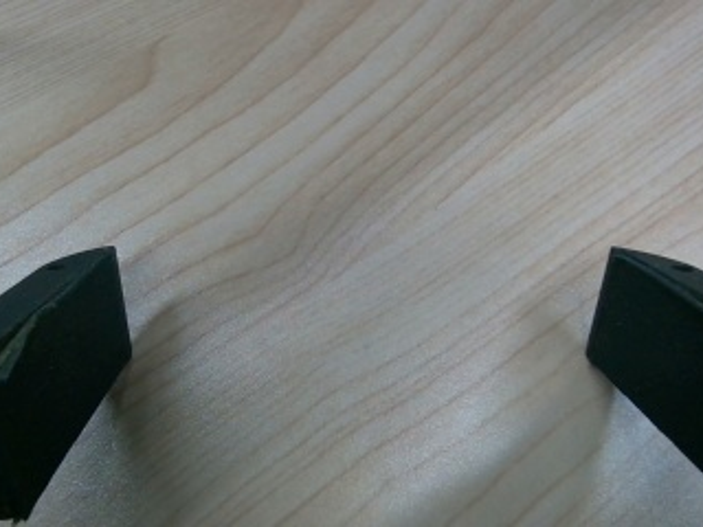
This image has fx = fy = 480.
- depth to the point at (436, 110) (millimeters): 95
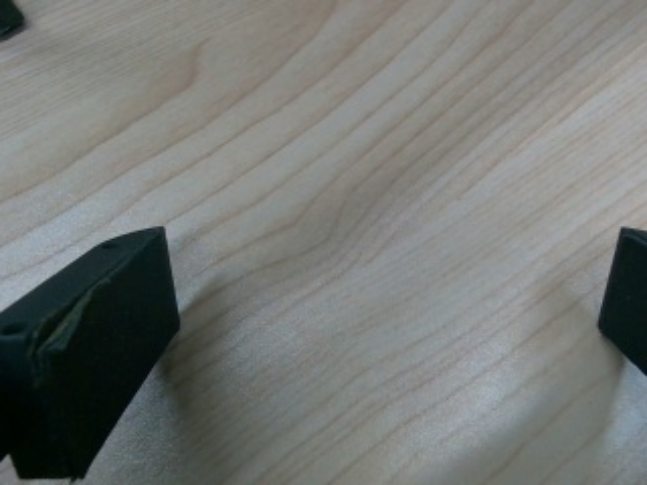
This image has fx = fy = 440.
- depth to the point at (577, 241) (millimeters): 78
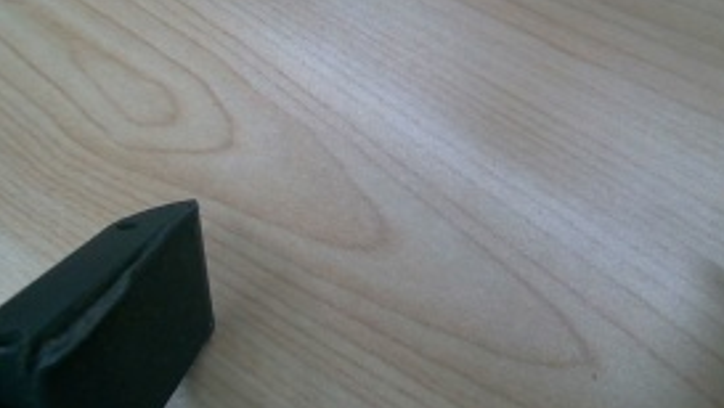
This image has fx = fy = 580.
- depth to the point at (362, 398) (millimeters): 83
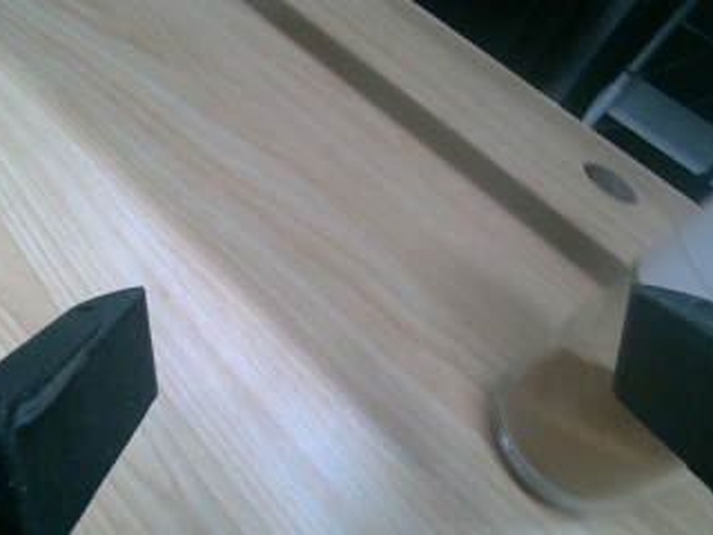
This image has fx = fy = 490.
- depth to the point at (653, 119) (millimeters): 1675
